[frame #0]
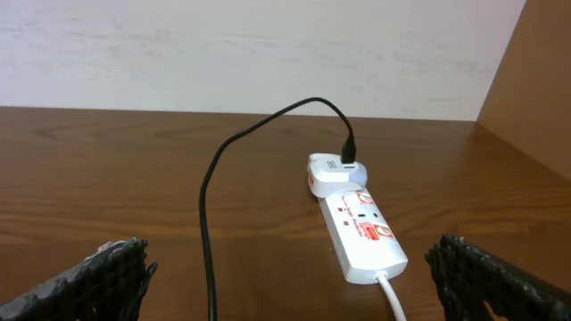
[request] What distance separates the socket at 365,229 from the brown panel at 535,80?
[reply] About 0.507 metres apart.
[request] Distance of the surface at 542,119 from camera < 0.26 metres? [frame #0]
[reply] no
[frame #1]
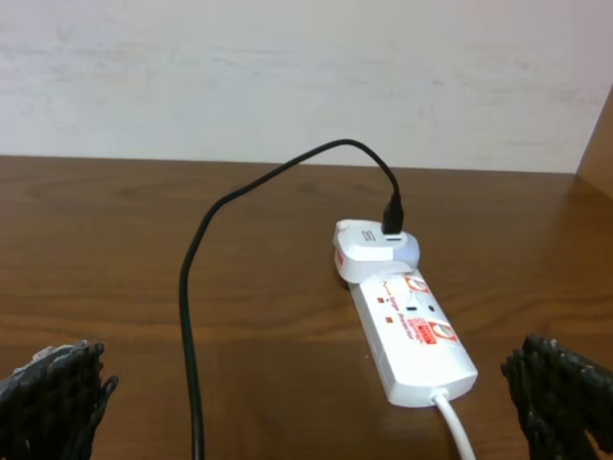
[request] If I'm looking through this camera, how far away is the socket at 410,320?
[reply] The socket at 410,320 sits about 0.312 metres away.
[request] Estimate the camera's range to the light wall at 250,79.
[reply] Roughly 0.551 metres from the viewpoint.
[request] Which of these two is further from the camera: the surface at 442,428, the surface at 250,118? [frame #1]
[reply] The surface at 250,118 is deeper.
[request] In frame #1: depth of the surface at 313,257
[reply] About 0.422 metres from the camera.
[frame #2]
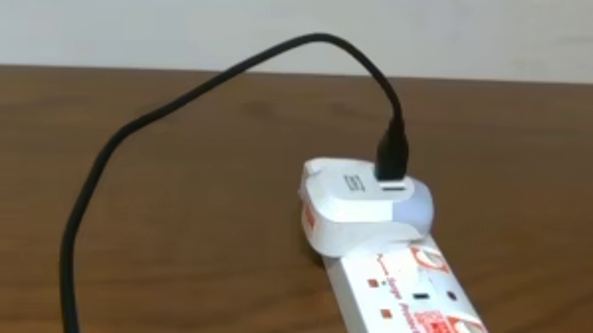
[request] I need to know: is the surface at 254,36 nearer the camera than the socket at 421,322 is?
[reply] no
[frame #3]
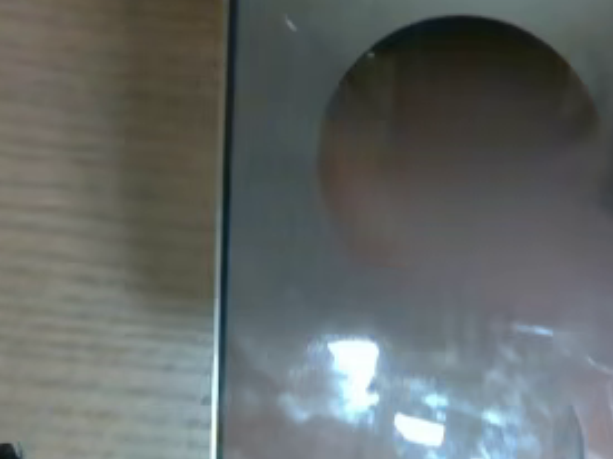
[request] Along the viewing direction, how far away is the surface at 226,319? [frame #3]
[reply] Approximately 0.128 metres.
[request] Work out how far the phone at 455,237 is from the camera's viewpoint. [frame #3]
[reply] Approximately 0.117 metres.
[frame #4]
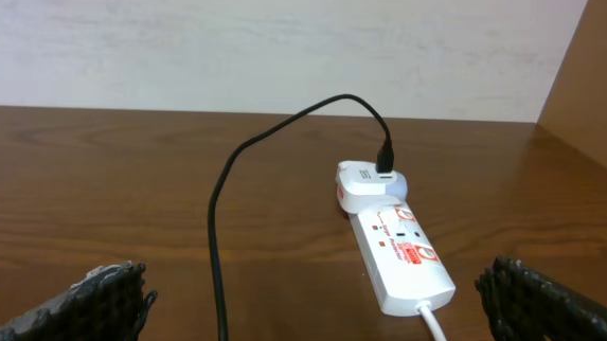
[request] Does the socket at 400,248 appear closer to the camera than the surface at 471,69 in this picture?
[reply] yes
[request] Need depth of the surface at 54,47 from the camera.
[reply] About 0.524 metres from the camera.
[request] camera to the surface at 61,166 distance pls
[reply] I'd estimate 0.446 metres.
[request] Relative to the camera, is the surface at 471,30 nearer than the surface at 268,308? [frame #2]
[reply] no
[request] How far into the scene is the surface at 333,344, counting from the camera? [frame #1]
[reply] The camera is 0.321 metres from the surface at 333,344.
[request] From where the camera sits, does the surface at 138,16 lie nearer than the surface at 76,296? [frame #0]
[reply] no
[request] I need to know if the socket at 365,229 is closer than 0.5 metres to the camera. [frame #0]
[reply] yes
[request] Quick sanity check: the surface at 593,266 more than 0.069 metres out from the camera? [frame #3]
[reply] yes
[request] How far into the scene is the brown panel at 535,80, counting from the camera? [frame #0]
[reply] The depth is 0.540 metres.
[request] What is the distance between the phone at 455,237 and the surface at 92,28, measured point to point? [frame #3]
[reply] Estimated: 0.070 metres.
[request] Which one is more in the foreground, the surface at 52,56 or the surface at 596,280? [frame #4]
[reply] Closer: the surface at 596,280
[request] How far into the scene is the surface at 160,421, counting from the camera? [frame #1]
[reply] Close to 0.258 metres.
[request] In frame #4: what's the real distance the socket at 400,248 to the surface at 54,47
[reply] Looks like 0.578 metres.
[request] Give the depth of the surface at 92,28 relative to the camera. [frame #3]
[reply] 0.128 metres from the camera.
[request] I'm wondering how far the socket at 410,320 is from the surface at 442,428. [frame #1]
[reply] Around 0.076 metres, point to point.
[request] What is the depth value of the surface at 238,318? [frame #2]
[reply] 0.337 metres from the camera.
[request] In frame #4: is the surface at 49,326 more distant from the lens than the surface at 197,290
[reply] no
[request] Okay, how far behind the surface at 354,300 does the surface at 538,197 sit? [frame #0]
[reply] Looks like 0.165 metres.
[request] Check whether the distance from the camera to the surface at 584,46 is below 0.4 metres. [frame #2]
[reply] no
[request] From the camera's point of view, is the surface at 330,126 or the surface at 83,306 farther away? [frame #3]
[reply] The surface at 83,306 is the more distant one.
